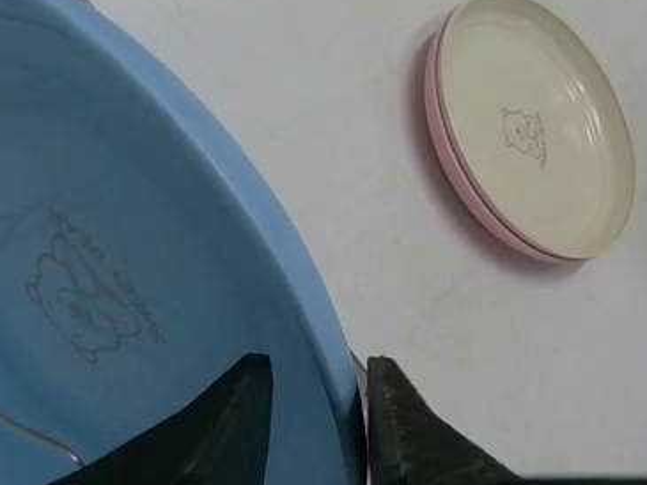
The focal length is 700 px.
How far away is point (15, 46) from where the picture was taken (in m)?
0.149

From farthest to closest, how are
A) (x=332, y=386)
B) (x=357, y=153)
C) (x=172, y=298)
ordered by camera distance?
(x=357, y=153), (x=172, y=298), (x=332, y=386)

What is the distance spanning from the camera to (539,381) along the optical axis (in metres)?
0.447

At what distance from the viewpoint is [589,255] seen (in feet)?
1.587

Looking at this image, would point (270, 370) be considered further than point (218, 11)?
No

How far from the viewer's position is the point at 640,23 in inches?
26.97

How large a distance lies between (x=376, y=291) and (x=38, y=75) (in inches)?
10.46

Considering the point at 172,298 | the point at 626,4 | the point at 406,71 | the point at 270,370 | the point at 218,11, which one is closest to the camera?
the point at 270,370

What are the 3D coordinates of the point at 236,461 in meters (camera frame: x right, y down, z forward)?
(-0.013, 0.034, 0.105)

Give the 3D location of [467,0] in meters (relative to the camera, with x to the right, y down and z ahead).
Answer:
(0.098, -0.164, 0.482)

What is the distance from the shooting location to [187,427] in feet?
0.324

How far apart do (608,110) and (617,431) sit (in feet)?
0.827

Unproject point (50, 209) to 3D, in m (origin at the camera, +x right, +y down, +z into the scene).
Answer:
(-0.069, -0.008, 0.177)

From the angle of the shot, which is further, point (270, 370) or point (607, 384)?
point (607, 384)

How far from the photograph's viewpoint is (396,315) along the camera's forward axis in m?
0.397

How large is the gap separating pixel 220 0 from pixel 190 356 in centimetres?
27.4

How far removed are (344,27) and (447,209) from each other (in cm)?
13.1

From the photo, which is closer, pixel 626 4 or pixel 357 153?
pixel 357 153

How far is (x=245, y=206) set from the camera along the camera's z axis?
115mm

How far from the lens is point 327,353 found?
0.122 metres

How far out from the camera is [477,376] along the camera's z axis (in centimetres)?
41.8

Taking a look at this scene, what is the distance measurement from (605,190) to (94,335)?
0.458 m

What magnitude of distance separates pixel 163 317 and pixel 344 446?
67 millimetres
